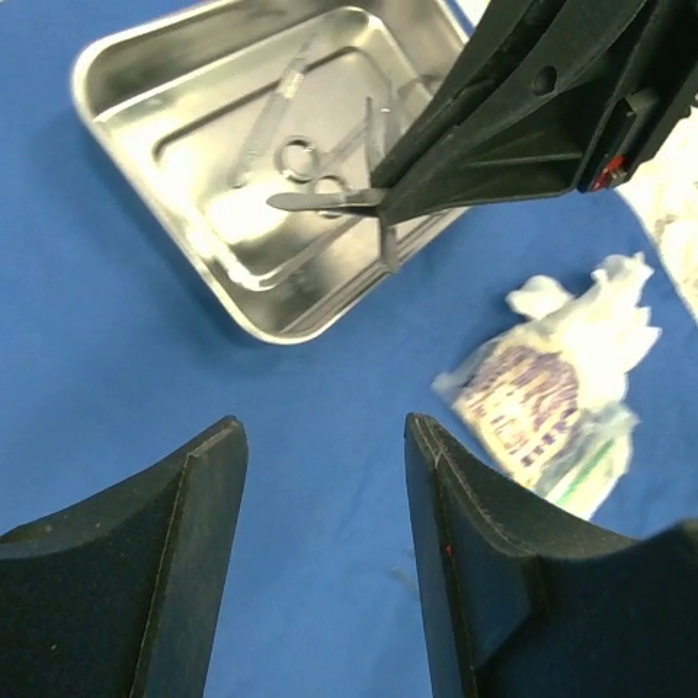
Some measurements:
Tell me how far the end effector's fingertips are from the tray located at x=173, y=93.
23.7cm

